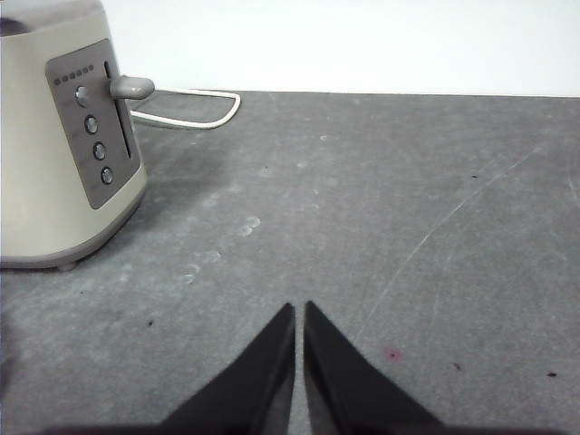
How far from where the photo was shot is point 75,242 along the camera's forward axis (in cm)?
31.0

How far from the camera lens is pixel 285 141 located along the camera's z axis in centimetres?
53.9

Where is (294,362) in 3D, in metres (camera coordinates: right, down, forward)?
(-0.001, 0.040, 0.112)

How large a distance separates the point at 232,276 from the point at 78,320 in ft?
0.355

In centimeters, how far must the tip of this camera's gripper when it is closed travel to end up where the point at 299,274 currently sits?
19.7

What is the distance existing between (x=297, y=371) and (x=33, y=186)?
213mm

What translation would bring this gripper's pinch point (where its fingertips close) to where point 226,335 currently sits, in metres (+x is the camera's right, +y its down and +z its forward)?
(-0.048, 0.049, 0.145)

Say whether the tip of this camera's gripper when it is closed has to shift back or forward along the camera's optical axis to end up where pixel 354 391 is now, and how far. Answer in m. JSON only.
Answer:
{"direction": "back", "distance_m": 0.049}

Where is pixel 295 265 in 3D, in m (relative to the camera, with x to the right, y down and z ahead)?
(-0.001, 0.040, 0.327)

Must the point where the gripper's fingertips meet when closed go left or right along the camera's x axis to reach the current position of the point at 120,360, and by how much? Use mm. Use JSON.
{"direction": "left", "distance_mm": 110}

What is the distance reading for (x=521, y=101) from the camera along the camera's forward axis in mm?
652

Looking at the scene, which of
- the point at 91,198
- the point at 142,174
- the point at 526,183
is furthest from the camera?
the point at 526,183

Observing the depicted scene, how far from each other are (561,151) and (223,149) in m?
0.414

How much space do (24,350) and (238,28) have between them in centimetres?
58.5

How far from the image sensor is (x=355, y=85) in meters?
0.705

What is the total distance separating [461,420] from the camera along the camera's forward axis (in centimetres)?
21.9

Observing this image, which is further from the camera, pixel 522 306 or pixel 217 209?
pixel 217 209

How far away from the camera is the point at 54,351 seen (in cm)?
25.8

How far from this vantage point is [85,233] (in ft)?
1.027

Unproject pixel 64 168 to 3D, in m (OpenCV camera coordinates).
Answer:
(-0.162, -0.034, 0.286)

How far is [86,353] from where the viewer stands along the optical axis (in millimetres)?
257

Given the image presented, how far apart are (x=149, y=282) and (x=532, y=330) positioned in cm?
27.1

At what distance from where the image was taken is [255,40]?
689 millimetres

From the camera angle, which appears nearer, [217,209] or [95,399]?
[95,399]

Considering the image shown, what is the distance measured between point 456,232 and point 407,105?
34.7cm

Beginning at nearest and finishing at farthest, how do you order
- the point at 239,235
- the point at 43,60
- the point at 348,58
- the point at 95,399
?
the point at 95,399, the point at 43,60, the point at 239,235, the point at 348,58

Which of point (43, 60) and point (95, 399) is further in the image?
point (43, 60)
